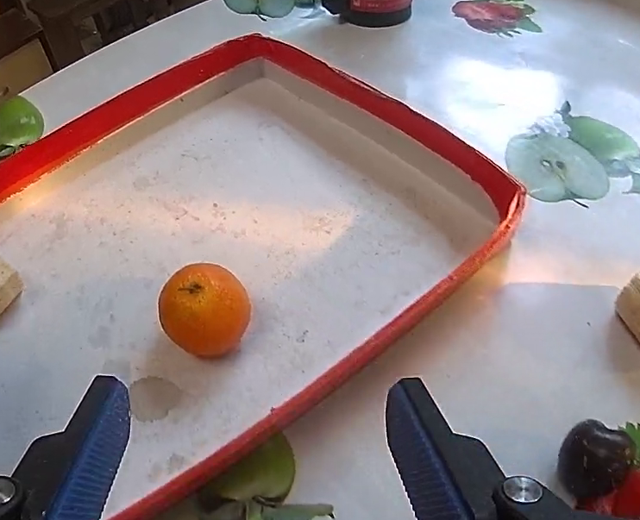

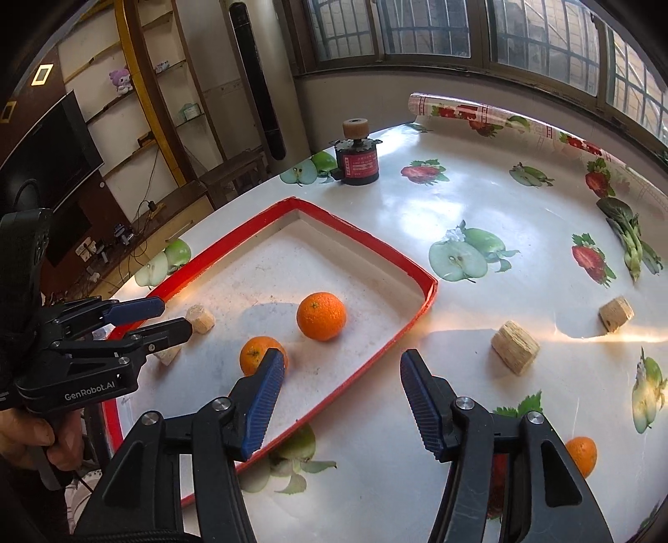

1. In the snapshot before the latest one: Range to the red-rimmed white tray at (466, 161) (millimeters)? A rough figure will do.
234
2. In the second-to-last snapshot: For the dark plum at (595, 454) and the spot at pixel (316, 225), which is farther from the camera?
spot at pixel (316, 225)
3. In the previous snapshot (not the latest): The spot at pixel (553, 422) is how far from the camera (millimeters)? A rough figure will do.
180
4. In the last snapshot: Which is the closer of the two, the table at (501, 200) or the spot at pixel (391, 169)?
table at (501, 200)
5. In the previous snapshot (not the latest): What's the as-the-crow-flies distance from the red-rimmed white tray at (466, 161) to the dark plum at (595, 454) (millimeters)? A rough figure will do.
139
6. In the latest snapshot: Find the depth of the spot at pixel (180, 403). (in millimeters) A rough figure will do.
175
